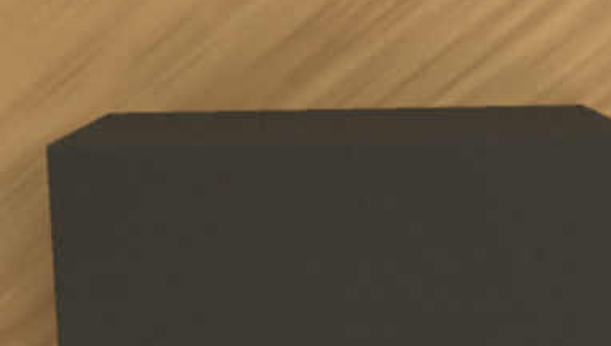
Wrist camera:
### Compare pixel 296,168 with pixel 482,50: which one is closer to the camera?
That would be pixel 296,168.

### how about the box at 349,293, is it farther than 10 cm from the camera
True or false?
true

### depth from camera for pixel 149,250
The camera is 20.1 cm from pixel 149,250.

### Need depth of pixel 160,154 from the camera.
Around 19.7 cm.

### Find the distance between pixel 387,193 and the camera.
19.7 cm, roughly.

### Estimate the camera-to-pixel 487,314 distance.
20.1 cm, roughly.

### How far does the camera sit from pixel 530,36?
It's about 24.5 cm away.

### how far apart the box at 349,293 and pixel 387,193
Close to 2.2 cm.

